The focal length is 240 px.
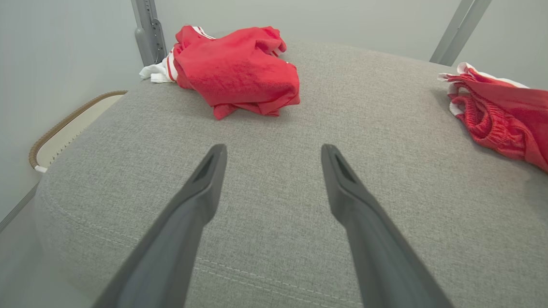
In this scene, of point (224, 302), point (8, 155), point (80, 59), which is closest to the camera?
point (224, 302)

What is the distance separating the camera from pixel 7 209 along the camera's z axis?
0.42 m

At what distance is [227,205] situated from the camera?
8.52 inches

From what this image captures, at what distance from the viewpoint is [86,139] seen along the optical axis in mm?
260

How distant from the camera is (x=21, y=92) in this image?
16.34 inches

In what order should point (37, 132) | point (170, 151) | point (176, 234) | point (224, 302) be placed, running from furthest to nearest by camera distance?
point (37, 132) → point (170, 151) → point (224, 302) → point (176, 234)

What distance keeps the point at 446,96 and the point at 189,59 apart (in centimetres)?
36.6

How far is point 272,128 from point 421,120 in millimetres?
194

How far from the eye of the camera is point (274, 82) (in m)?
0.23

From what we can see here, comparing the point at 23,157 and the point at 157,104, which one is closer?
the point at 157,104

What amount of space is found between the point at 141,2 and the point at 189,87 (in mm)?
677

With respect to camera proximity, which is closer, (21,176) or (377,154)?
(377,154)

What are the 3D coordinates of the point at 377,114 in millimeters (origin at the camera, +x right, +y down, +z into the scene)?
(131, -50, 302)

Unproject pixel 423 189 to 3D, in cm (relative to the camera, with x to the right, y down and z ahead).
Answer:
(14.8, 3.5, 23.7)

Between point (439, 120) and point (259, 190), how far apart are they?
0.837 feet

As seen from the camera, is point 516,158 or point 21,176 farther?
point 21,176

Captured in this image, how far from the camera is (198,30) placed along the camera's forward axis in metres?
0.43

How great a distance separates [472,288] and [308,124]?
207 mm

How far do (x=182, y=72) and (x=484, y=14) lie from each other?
32.95 inches

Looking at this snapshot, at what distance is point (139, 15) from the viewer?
719 millimetres

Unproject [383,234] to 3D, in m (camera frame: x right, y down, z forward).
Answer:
(0.030, 0.022, 0.067)

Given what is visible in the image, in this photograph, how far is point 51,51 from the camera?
1.505ft

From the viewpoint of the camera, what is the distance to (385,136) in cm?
27.8
